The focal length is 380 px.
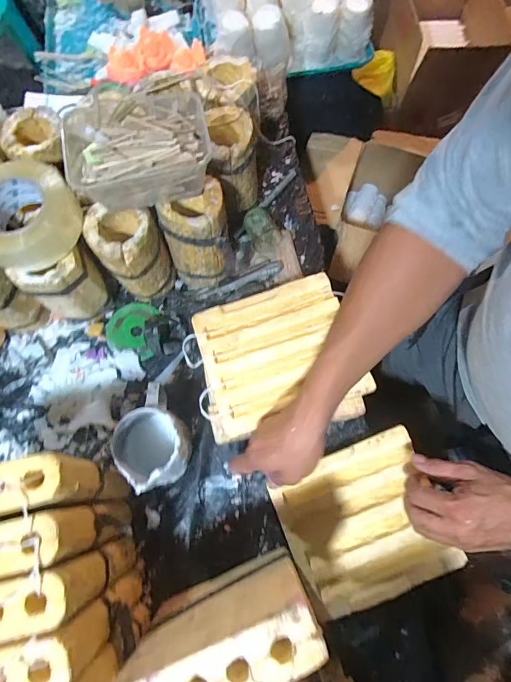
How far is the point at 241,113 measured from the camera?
53.5 cm

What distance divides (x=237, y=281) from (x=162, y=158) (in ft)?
0.721

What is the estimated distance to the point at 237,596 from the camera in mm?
410

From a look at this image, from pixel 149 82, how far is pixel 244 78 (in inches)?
5.46

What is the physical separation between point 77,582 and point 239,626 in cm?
15.4

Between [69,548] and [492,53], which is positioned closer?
[69,548]

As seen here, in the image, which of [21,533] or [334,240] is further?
[334,240]

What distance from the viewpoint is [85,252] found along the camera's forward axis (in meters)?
0.512

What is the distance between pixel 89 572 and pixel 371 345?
1.177ft

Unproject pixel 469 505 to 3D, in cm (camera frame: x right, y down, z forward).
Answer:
(21.1, 16.2, 38.5)

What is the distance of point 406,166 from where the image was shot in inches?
36.72

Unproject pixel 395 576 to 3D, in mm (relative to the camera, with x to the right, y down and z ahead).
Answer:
(176, 296, 490)

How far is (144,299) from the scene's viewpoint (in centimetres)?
62.4

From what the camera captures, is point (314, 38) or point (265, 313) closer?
point (265, 313)

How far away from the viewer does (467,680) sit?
1.054 m

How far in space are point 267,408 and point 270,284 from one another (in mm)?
209

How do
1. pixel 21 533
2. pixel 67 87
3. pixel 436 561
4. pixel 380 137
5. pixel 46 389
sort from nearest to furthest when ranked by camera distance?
pixel 21 533, pixel 436 561, pixel 46 389, pixel 67 87, pixel 380 137

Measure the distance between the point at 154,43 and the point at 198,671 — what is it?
0.955 meters

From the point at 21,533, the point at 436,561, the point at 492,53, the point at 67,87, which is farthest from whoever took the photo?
the point at 492,53

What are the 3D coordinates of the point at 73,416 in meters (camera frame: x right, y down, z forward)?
(-0.273, 0.113, 0.568)

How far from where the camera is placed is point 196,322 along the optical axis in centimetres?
54.6

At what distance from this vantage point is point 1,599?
1.084ft

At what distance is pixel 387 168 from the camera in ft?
3.049
